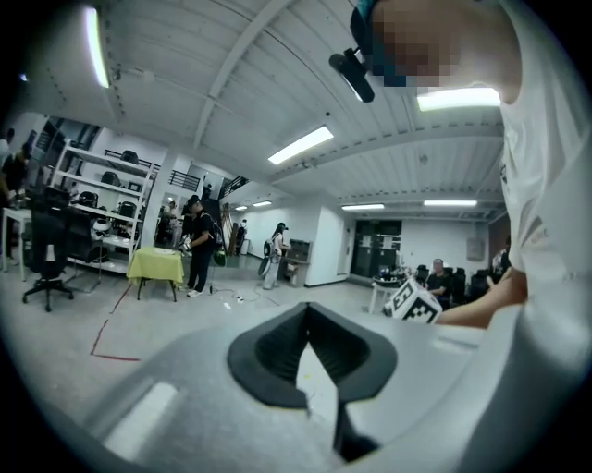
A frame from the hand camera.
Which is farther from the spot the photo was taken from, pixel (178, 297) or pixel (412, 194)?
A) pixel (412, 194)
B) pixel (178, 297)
A)

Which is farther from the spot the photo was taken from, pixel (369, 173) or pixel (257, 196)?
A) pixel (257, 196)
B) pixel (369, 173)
A)

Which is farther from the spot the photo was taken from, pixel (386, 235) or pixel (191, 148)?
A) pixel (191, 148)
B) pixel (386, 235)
B)

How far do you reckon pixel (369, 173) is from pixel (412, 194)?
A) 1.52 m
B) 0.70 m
A)

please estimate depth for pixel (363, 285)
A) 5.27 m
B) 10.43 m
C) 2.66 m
A)

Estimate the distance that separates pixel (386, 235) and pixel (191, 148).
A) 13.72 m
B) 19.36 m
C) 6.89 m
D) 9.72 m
C)

